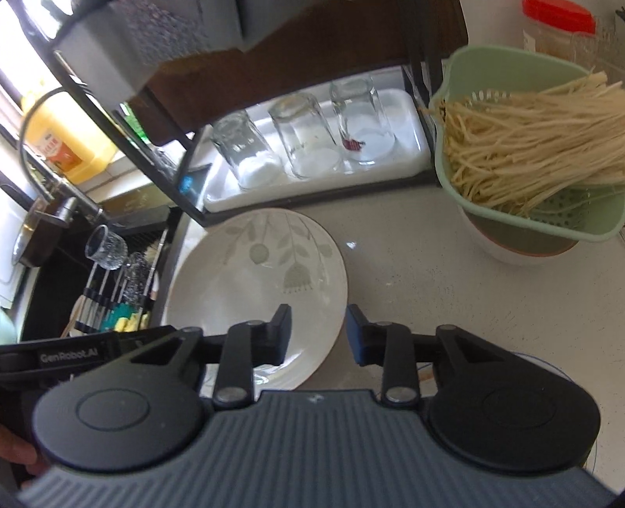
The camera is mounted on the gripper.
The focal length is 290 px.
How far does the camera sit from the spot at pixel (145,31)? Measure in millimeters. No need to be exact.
approximately 154 mm
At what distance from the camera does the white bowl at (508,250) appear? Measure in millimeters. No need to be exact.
approximately 156 mm
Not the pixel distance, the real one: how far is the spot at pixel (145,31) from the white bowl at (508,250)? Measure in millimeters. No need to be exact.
approximately 311 mm
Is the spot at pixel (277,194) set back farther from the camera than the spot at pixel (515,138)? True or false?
true
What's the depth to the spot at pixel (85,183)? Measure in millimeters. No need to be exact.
approximately 552 mm
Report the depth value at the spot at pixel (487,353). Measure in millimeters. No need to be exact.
approximately 67 mm
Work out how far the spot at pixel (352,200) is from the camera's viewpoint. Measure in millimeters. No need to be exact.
approximately 299 mm
